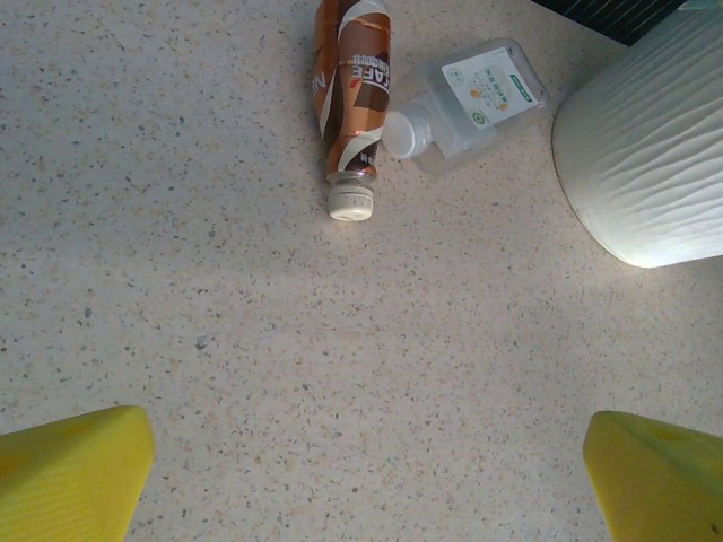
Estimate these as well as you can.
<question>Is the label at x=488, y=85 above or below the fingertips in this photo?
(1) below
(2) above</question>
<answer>(2) above</answer>
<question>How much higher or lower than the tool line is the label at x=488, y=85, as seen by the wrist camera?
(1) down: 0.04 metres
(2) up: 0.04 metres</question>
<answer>(2) up: 0.04 metres</answer>
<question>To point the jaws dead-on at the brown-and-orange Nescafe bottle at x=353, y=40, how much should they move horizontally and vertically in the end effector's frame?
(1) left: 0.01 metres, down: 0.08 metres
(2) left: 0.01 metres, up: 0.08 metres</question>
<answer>(2) left: 0.01 metres, up: 0.08 metres</answer>
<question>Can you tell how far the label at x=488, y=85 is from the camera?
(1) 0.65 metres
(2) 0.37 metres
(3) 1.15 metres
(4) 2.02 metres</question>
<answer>(2) 0.37 metres</answer>
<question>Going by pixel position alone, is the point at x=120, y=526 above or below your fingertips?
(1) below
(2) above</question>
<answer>(1) below</answer>
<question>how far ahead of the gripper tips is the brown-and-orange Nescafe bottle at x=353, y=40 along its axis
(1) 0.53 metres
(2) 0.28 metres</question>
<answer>(2) 0.28 metres</answer>
